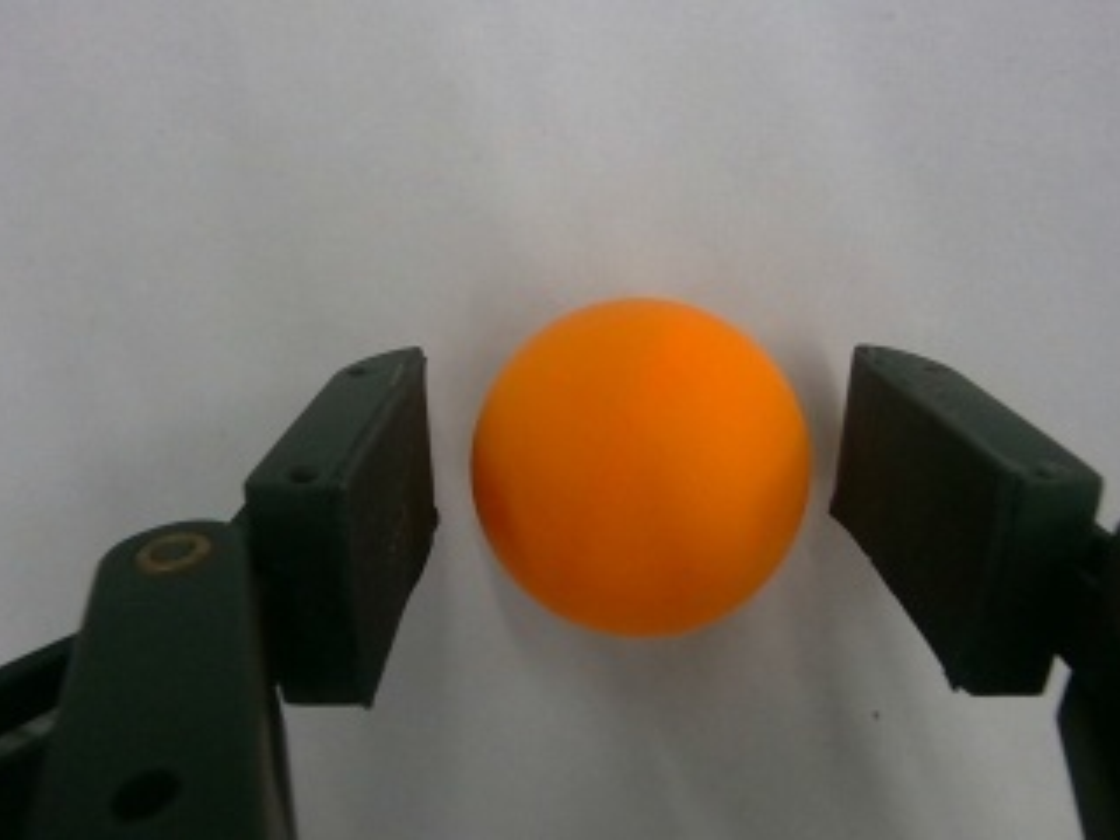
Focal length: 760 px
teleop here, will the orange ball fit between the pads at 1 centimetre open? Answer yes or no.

No

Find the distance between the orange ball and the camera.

Close to 8.1 centimetres.

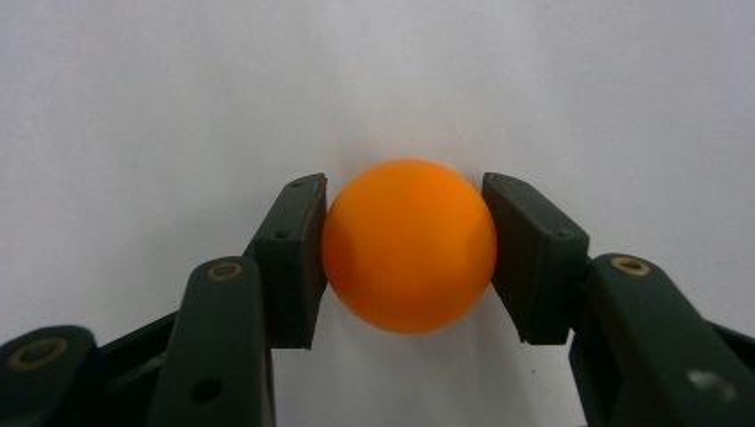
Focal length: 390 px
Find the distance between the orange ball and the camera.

Close to 7.7 centimetres.

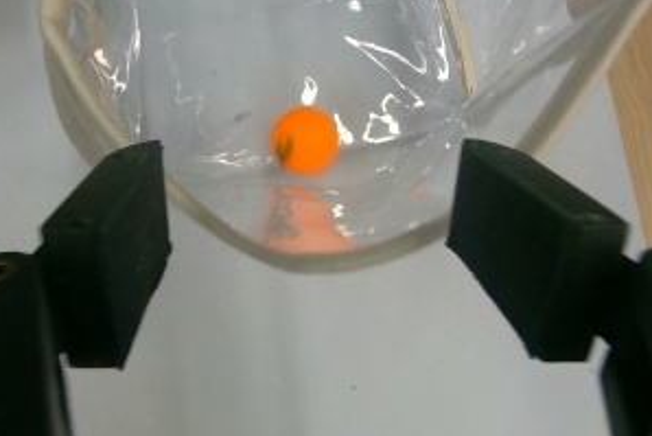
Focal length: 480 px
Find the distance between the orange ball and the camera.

Close to 30.0 centimetres.

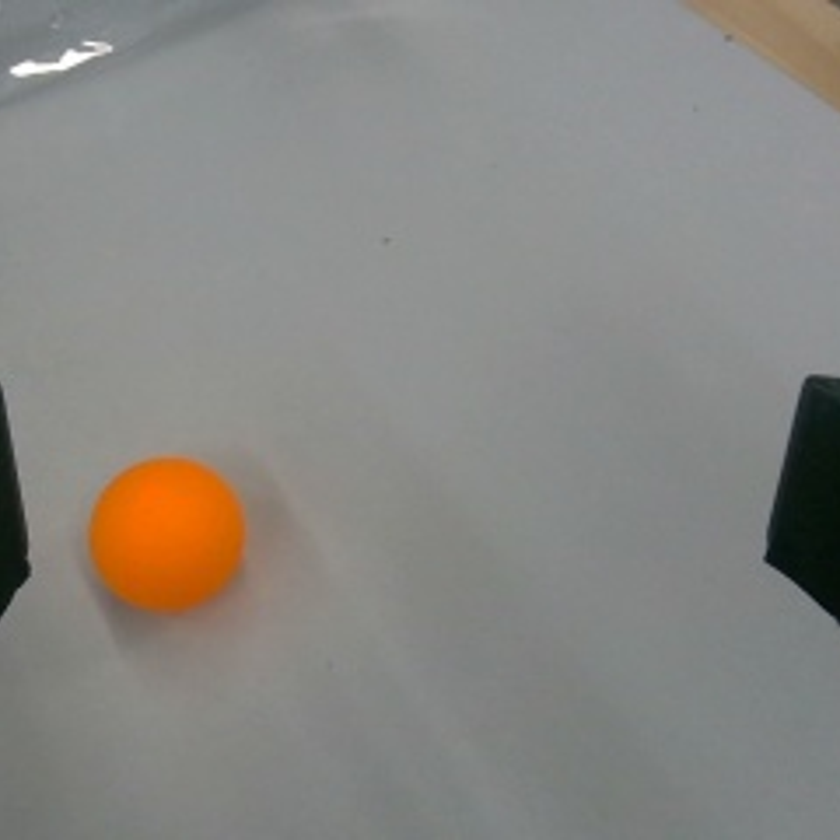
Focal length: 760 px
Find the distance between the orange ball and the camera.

Close to 18.7 centimetres.

